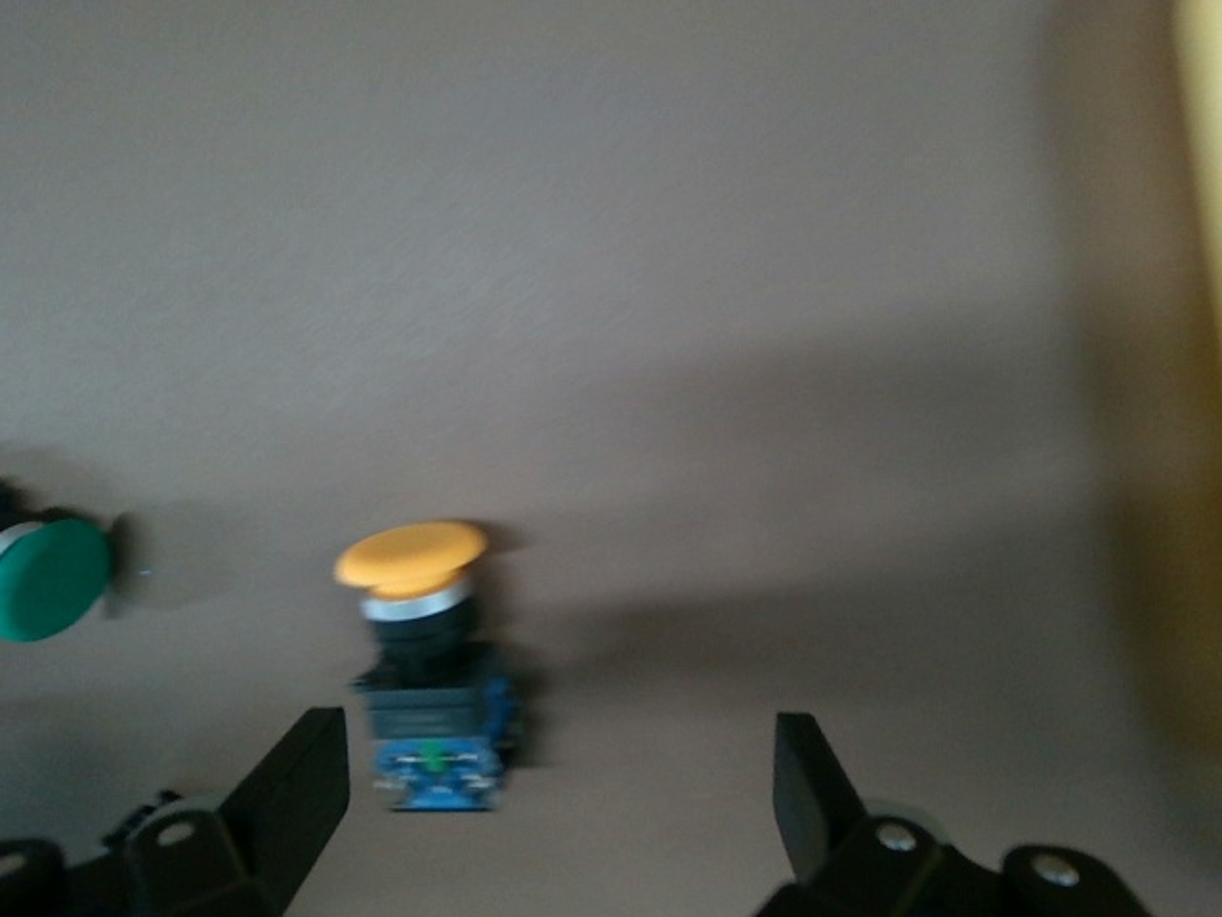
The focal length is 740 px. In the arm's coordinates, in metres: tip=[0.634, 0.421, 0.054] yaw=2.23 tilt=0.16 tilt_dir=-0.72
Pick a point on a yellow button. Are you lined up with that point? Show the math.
Yellow button: at (409, 562)
Spot straight below the gripper: (611, 627)
Offset right in the picture ≈ -0.049 m
Offset up in the picture ≈ 0.029 m
Picture right, in the arm's axes = (cos(yaw), sin(yaw)) = (cos(2.23), sin(2.23)) = (-0.612, 0.790)
Picture up, in the arm's axes = (-sin(yaw), cos(yaw)) = (-0.790, -0.612)
Move = offset right × picture right + offset up × picture up = -0.049 × (-0.612, 0.790) + 0.029 × (-0.790, -0.612) = (0.007, -0.056) m
Goal = tip + move = (0.634, 0.421) + (0.007, -0.056) = (0.641, 0.365) m
Distance to move = √(0.007² + (-0.056)²) = 0.056 m
Lined up (within 0.02 m)? 0.056 ≥ 0.02, so no
